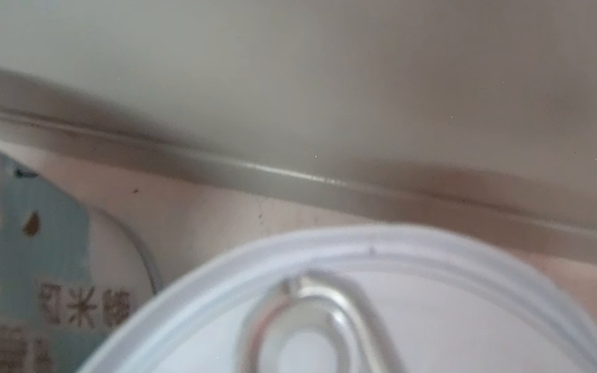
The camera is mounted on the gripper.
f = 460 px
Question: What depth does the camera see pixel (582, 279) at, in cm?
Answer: Somewhere near 10.6 centimetres.

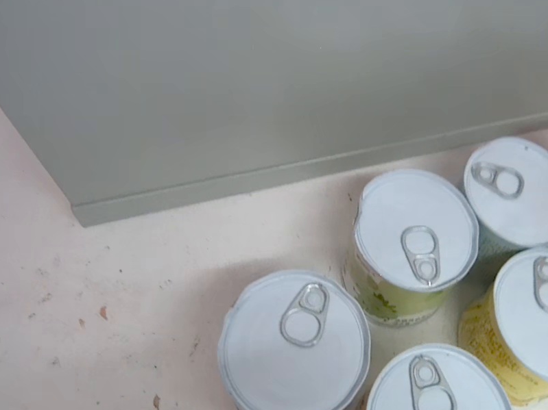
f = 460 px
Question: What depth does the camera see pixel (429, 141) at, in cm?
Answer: Somewhere near 34.1 centimetres.

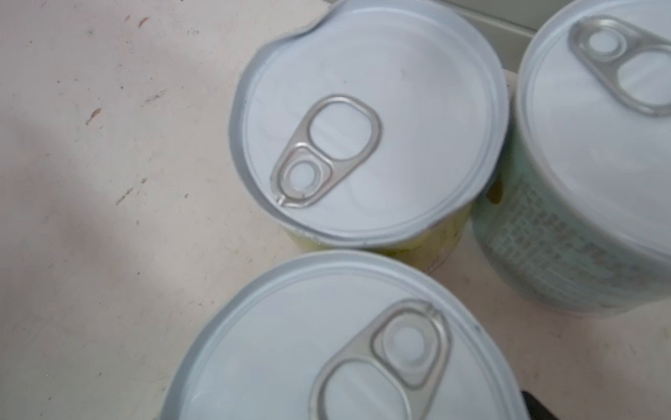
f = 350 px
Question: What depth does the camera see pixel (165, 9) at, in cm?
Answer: Somewhere near 21.9 centimetres.

